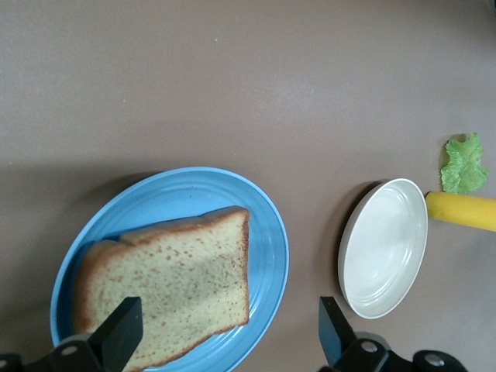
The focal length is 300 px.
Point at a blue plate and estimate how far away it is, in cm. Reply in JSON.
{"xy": [184, 191], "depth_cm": 24.8}
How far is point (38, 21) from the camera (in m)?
0.19
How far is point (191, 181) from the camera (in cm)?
24.8
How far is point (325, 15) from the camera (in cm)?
32.0
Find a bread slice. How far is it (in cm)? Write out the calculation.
Location: (184, 265)
Edge pixels: (150, 226), (183, 355)
Apparent size = sqrt((183 - 150)**2 + (355 - 226)**2) = 133 px
Actual size ~ 10.6 cm
Distance from the camera = focal length * actual size / apparent size = 300 * 10.6 / 133 = 23.9 cm
